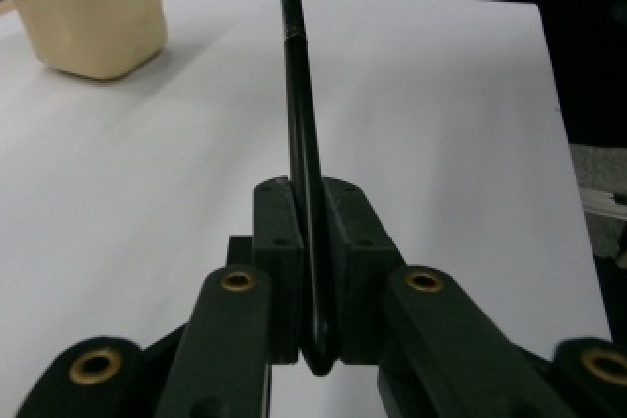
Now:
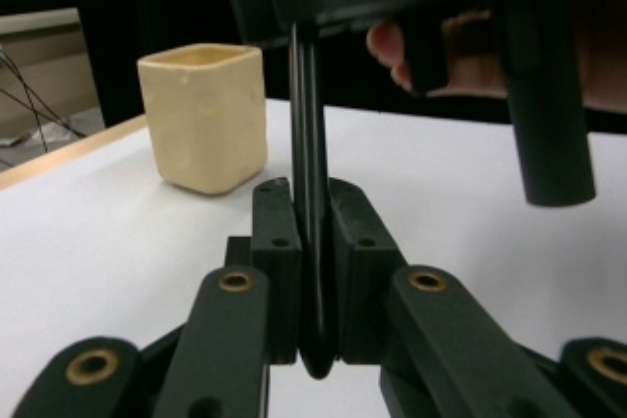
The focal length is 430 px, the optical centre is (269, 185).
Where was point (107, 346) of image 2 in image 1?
on the gripper
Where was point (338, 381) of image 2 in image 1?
hidden
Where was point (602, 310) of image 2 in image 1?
[499, 171]
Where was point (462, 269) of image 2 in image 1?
[373, 142]
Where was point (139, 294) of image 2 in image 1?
[23, 194]
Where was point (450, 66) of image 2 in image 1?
out of view
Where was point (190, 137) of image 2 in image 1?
[67, 9]
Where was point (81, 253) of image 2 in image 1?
out of view
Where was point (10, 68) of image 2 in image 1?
out of view
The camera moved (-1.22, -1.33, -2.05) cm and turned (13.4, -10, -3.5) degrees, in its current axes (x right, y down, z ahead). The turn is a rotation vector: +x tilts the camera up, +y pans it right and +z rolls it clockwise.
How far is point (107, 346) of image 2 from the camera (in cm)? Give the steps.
Match in image 1: it moves with the camera, so can't triangulate
Estimated depth ≈ 5.9 cm
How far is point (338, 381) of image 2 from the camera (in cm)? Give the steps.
Match in image 1: hidden, so can't triangulate
Estimated depth ≈ 19.8 cm
